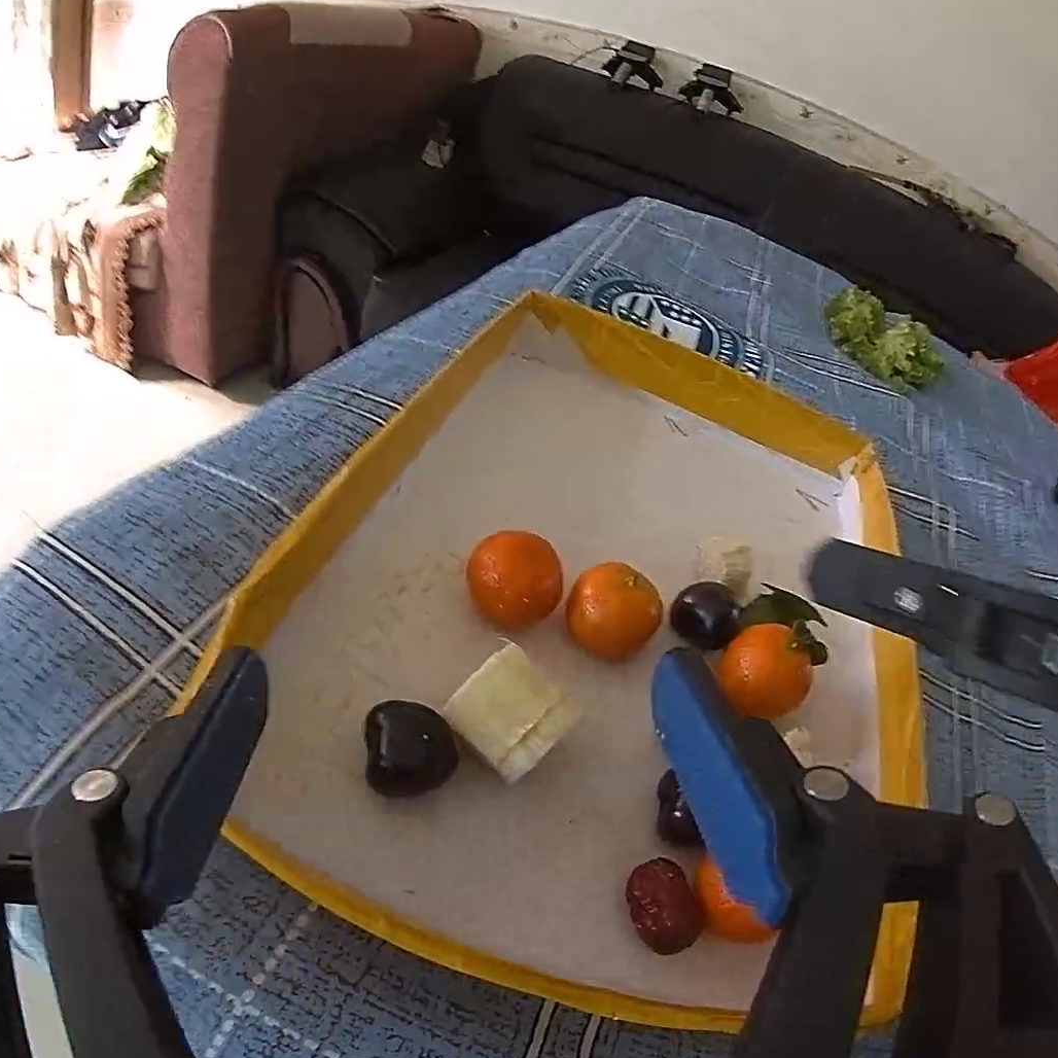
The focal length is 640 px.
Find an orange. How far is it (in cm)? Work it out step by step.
Pixel: (615, 608)
Opposite edges: (578, 644), (645, 577)
Apparent size = sqrt((645 - 578)^2 + (644 - 577)^2) = 95 px
Real size ≈ 3.4 cm
Distance = focal length * real size / apparent size = 640 * 3.4 / 95 = 22.9 cm
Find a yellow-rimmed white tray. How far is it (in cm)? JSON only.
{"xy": [575, 427], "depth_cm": 32.7}
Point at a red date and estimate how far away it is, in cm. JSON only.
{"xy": [667, 915], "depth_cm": 14.1}
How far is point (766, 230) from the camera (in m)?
1.308
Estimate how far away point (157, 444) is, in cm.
130.3
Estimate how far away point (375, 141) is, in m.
1.395
